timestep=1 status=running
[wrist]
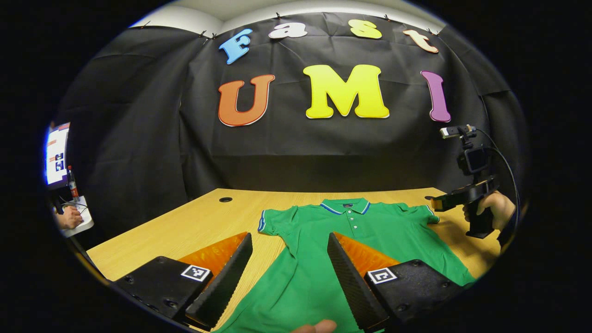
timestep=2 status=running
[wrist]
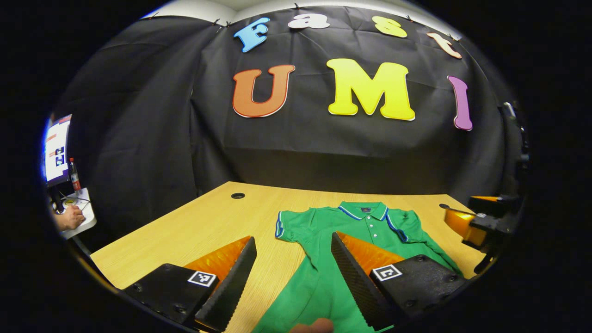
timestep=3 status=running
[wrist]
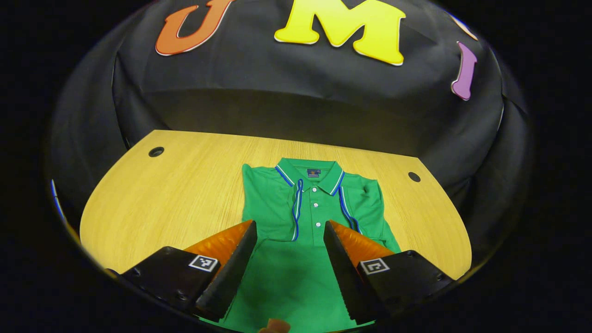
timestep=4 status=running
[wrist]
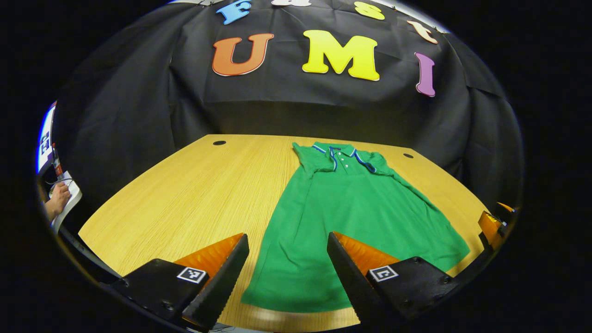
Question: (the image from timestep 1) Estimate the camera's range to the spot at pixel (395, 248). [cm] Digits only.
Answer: 19.3

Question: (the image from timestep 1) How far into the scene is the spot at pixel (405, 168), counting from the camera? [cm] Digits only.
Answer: 51.2

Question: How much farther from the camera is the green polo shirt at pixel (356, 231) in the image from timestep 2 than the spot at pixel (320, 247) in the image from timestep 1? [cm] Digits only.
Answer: 5.2

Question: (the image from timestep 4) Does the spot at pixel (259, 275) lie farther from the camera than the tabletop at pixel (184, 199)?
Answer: no

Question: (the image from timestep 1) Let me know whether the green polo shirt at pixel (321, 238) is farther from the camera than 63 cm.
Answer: no

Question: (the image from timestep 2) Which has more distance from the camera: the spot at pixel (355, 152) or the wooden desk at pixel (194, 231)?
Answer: spot at pixel (355, 152)

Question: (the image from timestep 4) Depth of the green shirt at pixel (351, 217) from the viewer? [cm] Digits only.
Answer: 21.7

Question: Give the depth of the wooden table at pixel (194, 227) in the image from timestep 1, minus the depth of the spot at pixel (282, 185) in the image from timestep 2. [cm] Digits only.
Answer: -30.3

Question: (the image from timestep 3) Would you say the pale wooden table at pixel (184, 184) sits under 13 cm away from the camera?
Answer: no

